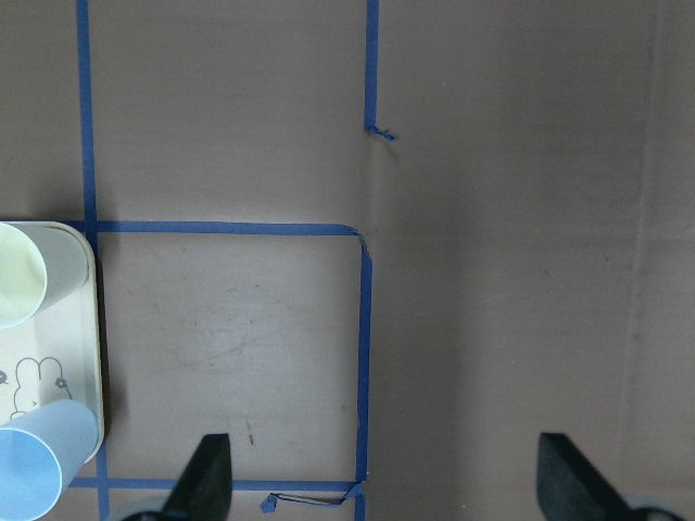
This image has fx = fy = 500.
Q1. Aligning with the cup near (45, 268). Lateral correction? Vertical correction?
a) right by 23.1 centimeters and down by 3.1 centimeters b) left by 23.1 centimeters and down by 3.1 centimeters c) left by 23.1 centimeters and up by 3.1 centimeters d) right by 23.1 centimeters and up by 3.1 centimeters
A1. c)

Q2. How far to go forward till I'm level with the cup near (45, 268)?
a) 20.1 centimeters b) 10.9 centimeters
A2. a)

